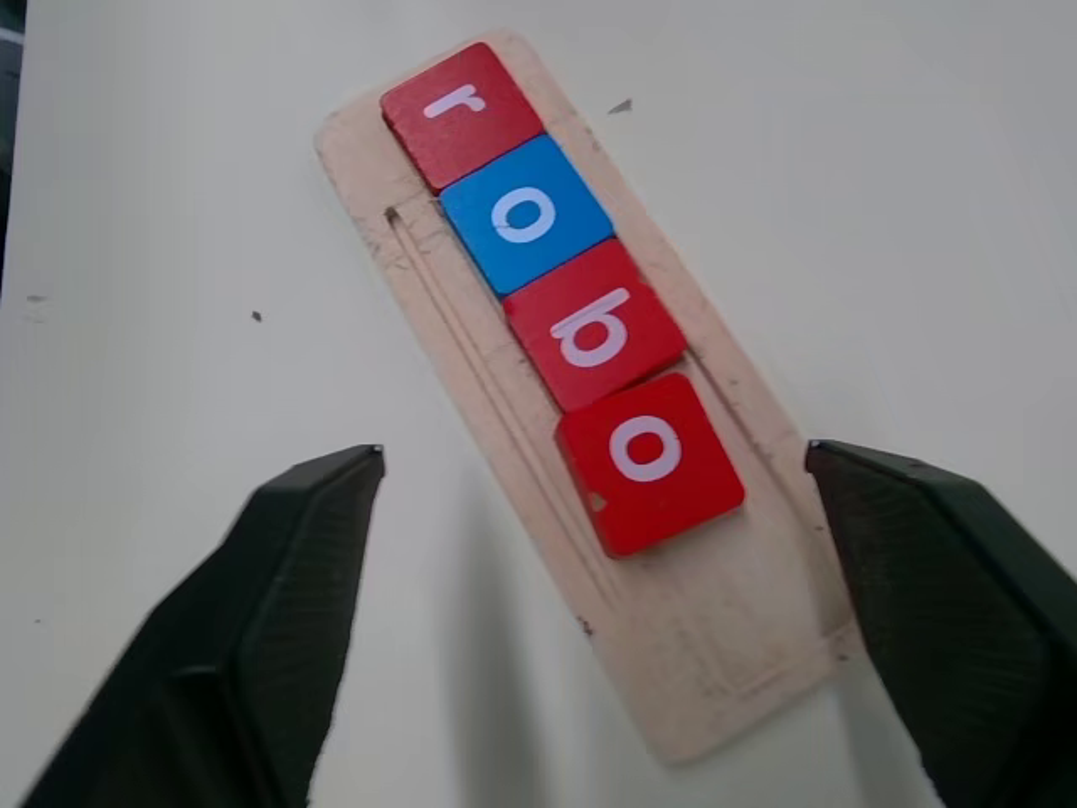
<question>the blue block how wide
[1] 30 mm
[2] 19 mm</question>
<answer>1</answer>
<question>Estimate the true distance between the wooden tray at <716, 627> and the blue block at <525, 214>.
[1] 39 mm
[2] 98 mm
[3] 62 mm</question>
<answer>2</answer>
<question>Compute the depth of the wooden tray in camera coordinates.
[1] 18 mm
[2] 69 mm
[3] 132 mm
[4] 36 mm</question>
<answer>3</answer>
